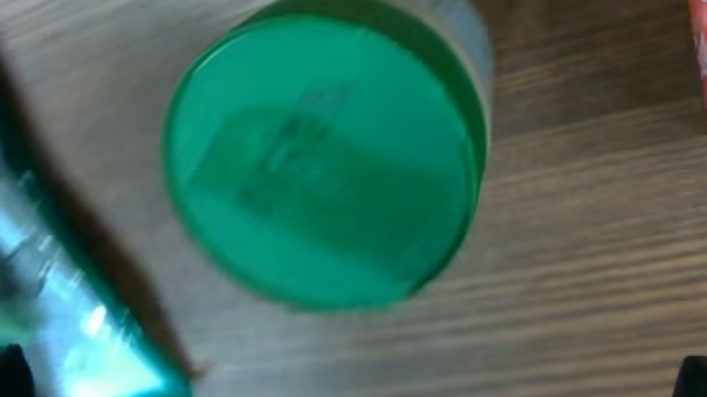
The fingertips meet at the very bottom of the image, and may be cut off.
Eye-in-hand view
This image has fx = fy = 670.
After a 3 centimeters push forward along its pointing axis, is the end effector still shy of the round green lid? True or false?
True.
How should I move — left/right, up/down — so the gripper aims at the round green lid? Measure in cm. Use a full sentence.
To aim the arm at the round green lid, jog it 0.5 centimeters left and 1.6 centimeters up.
